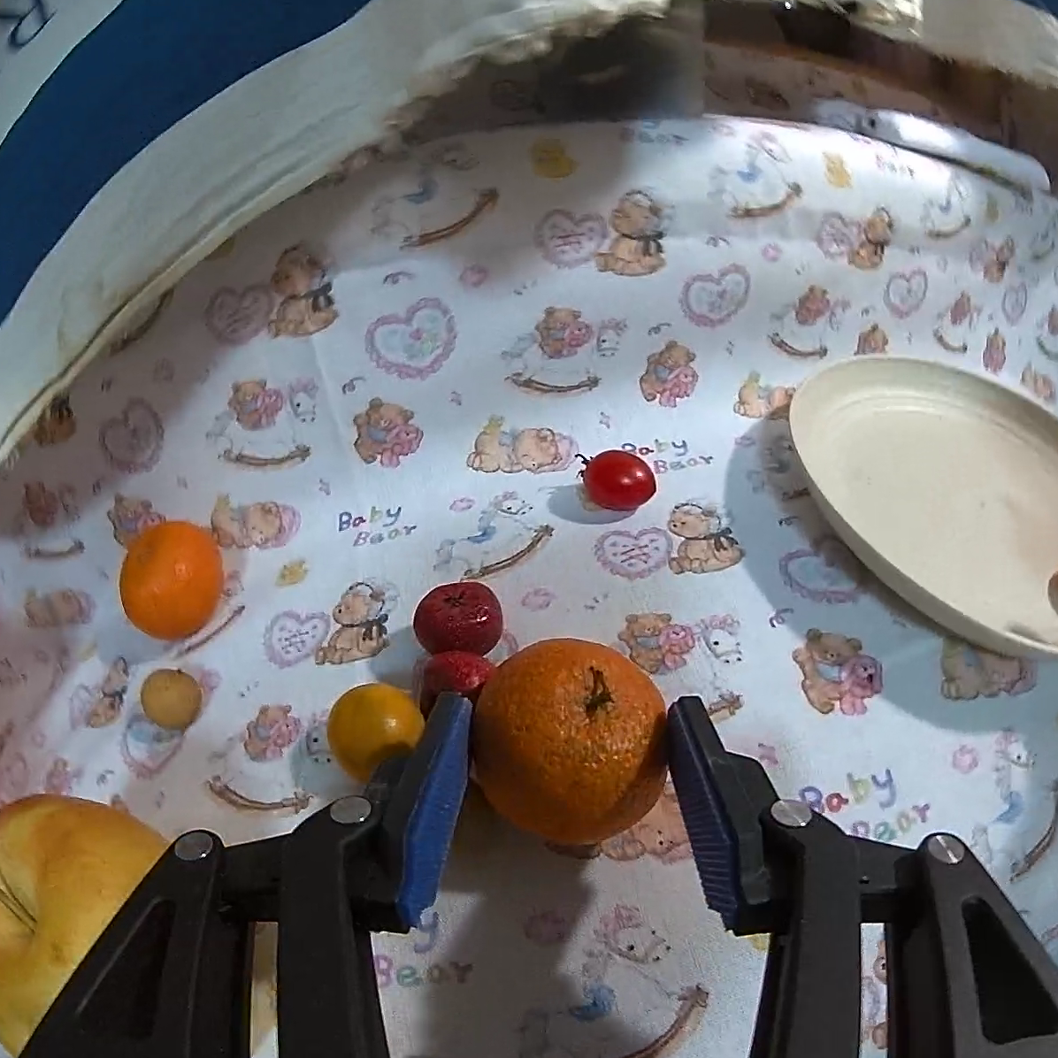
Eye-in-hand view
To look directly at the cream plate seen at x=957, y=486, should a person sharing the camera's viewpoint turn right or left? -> right
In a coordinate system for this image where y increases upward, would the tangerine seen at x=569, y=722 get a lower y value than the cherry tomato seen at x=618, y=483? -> yes
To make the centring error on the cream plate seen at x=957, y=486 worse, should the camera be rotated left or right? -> left
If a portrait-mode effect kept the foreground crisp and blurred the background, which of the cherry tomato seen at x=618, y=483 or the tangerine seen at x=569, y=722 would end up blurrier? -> the cherry tomato
